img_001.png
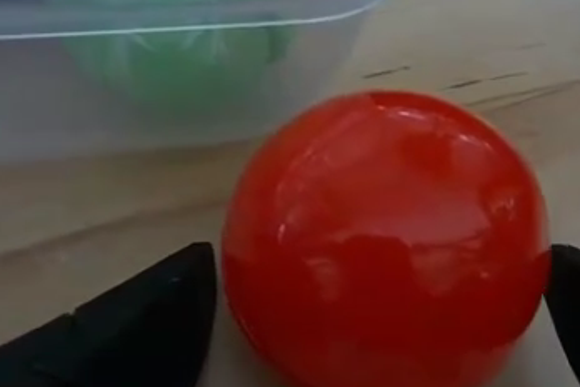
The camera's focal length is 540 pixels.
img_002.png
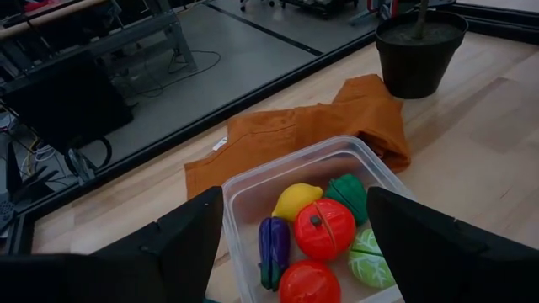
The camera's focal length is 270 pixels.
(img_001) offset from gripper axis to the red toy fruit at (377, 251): left by 0cm and up by 2cm
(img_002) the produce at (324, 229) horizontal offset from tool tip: right by 4cm
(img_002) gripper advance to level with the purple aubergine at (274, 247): 13cm
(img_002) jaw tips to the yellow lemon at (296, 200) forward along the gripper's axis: 16cm
